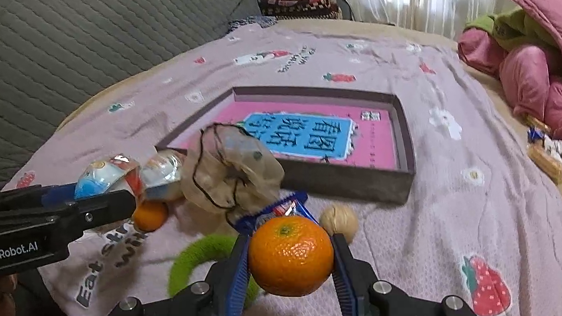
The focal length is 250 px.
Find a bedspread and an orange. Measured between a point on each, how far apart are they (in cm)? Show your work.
Bedspread: pixel (485, 230), depth ≈ 19.2 cm
Orange: pixel (291, 256), depth ≈ 9.5 cm
Gap in the image plane ≈ 20.0 cm
Depth gap = 19.2 - 9.5 = 9.7 cm
Total distance = √(gap in the image plane² + depth gap²) = √(20.0² + 9.7²) = 22.2 cm
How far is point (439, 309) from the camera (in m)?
0.063
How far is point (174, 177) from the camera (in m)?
0.221
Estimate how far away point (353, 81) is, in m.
0.510
